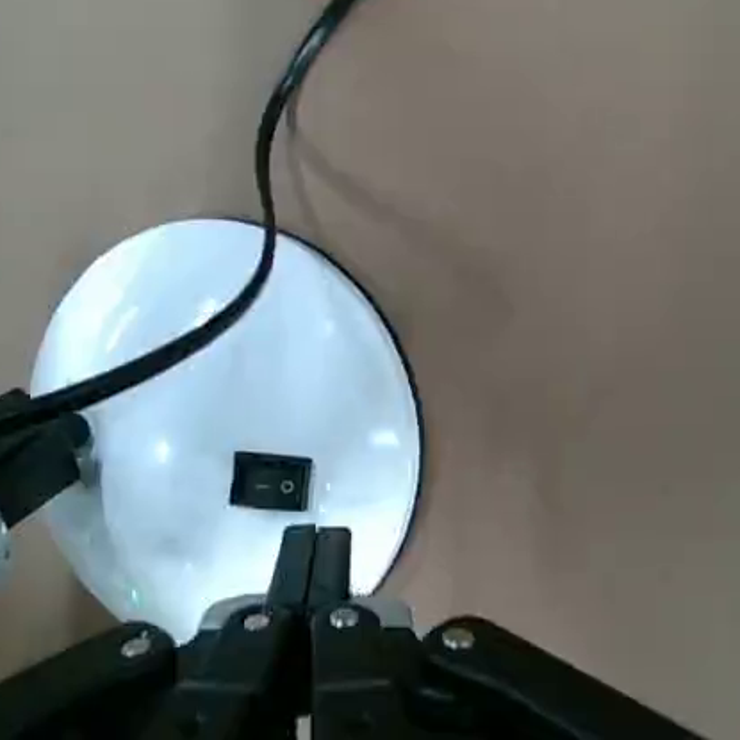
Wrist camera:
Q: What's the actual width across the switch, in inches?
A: 0.6 inches.
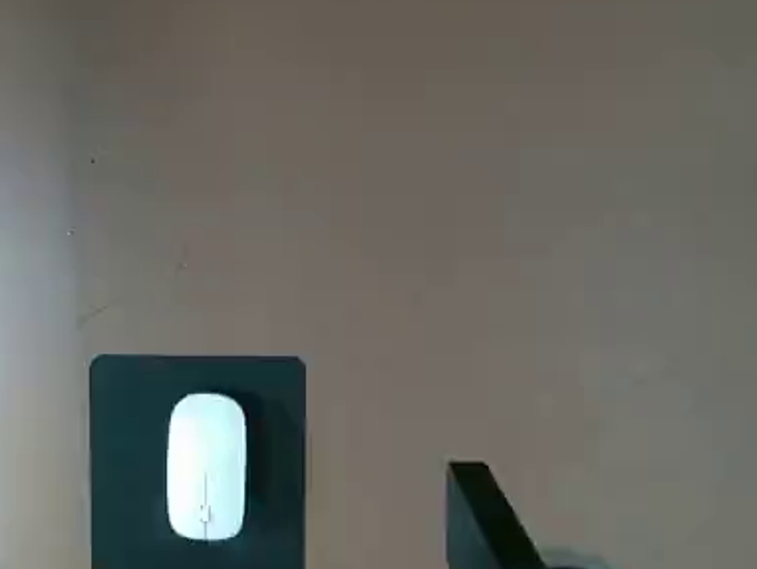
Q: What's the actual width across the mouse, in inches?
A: 2.3 inches.
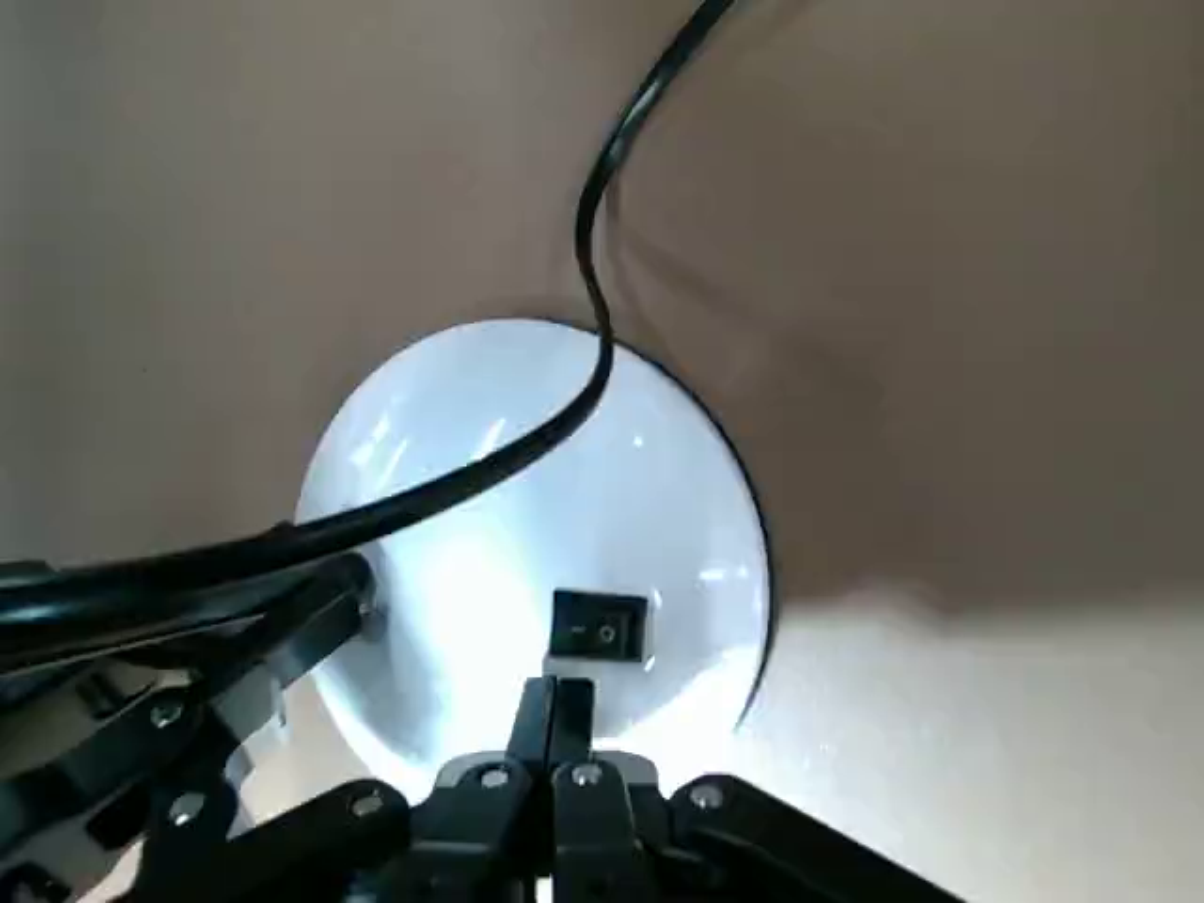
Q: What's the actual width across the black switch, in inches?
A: 0.6 inches.
